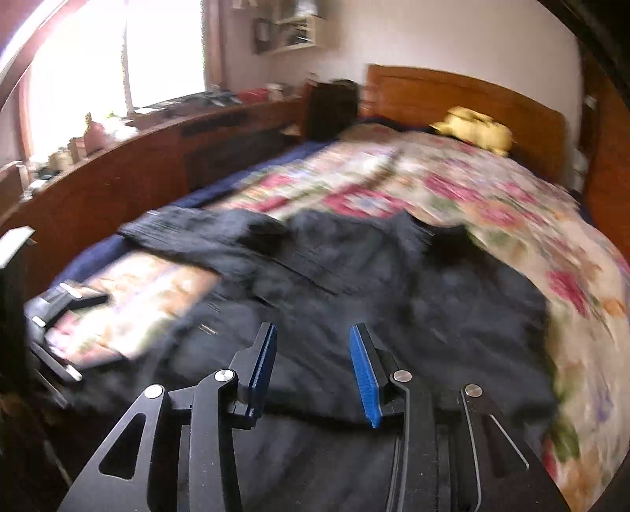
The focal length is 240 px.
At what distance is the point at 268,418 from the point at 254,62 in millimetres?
2121

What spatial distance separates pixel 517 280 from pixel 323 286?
0.35m

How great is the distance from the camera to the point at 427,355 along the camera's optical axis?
280 mm

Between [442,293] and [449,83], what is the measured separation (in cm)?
156.9

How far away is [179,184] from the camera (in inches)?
39.92

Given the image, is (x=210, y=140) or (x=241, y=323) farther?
(x=210, y=140)

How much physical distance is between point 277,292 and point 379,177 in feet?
1.80

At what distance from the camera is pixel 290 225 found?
0.47m

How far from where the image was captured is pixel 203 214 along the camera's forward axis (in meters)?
0.54

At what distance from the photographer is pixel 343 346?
0.972ft

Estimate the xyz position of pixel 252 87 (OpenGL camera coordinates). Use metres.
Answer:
(-0.432, 1.386, -1.489)

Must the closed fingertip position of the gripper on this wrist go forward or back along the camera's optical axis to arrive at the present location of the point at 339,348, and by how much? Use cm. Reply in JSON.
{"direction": "forward", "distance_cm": 16.5}

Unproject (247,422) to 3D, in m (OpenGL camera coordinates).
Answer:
(-0.020, -0.048, -0.069)

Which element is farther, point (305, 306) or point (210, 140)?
point (210, 140)

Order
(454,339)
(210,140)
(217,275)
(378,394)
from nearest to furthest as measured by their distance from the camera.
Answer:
1. (378,394)
2. (454,339)
3. (217,275)
4. (210,140)

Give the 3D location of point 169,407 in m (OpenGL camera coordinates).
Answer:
(-0.045, -0.043, -0.063)

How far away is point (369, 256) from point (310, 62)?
1953mm

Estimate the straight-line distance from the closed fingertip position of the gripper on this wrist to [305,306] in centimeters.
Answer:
21.8

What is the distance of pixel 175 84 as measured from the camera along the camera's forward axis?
107.9cm

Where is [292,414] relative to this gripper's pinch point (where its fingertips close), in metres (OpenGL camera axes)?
(-0.019, -0.107, -0.096)

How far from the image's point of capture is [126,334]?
30.2cm

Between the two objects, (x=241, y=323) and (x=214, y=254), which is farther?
(x=214, y=254)

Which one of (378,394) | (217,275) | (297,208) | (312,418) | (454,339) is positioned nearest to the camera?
(378,394)

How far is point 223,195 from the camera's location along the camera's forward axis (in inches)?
25.89

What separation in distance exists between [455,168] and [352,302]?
885mm

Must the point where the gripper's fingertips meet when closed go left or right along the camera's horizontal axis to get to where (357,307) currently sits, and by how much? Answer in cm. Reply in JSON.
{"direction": "right", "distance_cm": 6.4}

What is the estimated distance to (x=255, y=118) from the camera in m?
1.26
